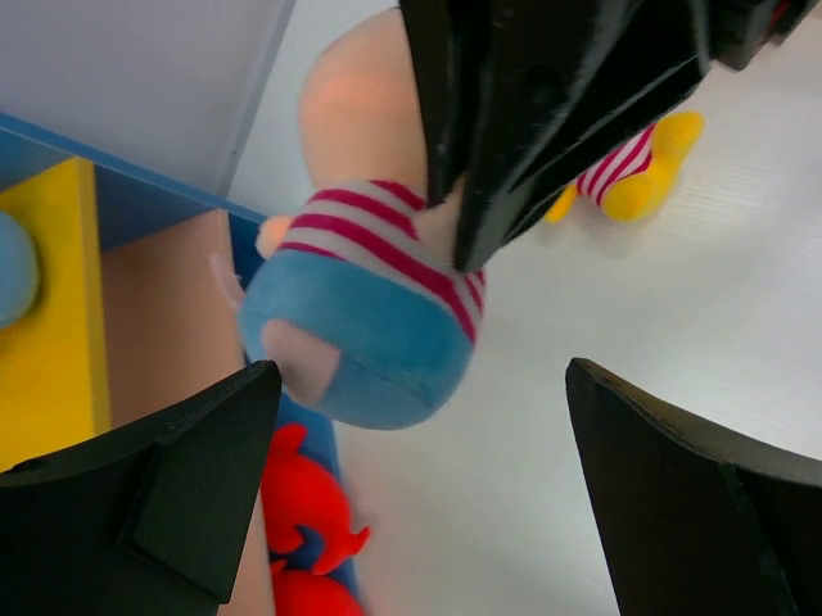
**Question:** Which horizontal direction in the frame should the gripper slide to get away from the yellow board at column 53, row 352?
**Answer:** right

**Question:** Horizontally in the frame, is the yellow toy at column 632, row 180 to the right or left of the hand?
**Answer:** right

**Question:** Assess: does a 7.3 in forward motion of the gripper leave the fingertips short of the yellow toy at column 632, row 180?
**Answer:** yes

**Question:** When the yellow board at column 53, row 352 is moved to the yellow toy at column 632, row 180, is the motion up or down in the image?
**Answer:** up

